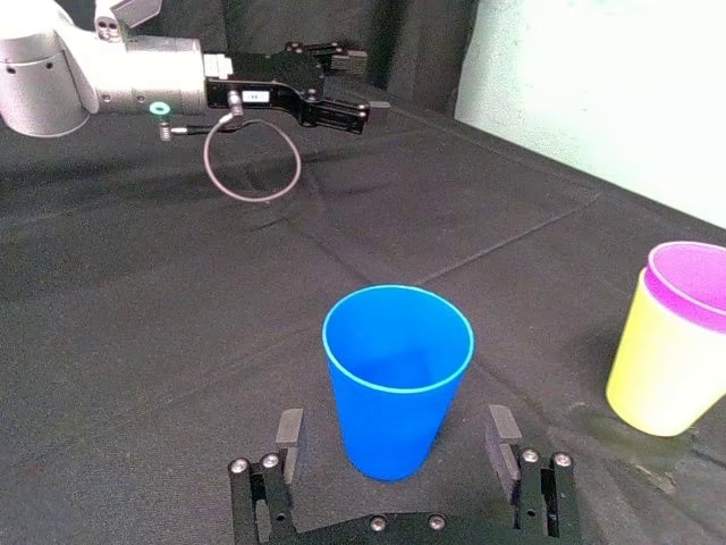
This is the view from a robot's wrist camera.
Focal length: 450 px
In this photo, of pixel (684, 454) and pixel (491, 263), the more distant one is pixel (491, 263).
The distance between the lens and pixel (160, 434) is 9 inches.
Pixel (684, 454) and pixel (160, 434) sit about 11 inches from each other.
